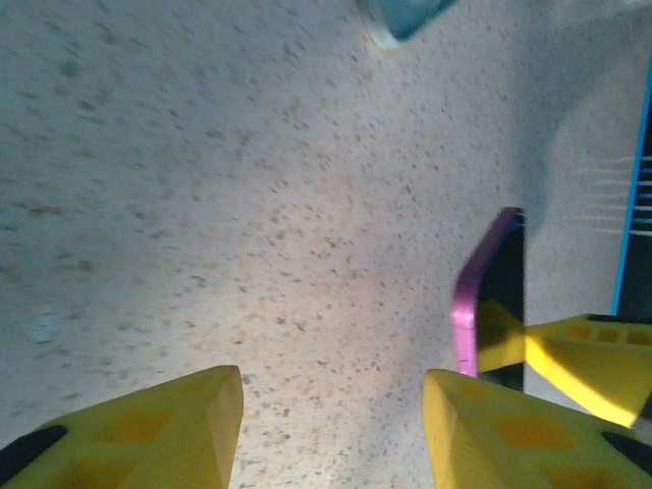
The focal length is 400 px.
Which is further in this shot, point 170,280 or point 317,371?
point 317,371

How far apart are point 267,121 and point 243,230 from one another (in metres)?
0.042

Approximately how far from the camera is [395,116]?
0.647ft

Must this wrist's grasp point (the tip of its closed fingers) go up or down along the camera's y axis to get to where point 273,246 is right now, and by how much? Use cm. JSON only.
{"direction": "up", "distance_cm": 3.3}

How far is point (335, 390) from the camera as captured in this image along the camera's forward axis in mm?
191

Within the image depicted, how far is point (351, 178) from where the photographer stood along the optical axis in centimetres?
18.2

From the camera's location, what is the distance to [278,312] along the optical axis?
0.534 ft

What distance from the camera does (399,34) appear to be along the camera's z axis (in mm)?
186

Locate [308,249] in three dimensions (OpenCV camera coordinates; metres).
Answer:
(-0.008, 0.002, 0.169)

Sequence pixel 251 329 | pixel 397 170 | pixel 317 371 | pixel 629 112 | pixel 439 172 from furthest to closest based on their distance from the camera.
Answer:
1. pixel 629 112
2. pixel 439 172
3. pixel 397 170
4. pixel 317 371
5. pixel 251 329

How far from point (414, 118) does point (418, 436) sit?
0.623 feet

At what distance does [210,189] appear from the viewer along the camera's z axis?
13.7cm

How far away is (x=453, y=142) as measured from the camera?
9.23 inches

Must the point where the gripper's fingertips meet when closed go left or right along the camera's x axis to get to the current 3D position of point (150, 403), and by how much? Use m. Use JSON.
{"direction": "left", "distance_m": 0.033}

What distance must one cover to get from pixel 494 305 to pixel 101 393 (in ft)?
0.449

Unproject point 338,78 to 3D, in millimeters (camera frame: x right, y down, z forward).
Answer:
(5, -71, 170)

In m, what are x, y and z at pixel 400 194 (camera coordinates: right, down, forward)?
(0.039, -0.026, 0.207)

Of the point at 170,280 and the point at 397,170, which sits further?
the point at 397,170

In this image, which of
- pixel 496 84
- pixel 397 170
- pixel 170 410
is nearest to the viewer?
pixel 170 410

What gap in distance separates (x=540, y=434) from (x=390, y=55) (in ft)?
0.569

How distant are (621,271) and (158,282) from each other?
0.674 meters

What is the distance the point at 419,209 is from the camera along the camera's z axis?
0.719 feet

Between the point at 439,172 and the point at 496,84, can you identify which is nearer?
the point at 439,172

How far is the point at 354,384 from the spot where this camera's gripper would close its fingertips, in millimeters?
113

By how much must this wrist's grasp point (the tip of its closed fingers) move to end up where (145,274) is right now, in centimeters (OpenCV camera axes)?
(-5.9, -2.4, 3.3)

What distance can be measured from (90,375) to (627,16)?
0.587 m

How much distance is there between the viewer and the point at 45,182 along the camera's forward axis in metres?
0.106
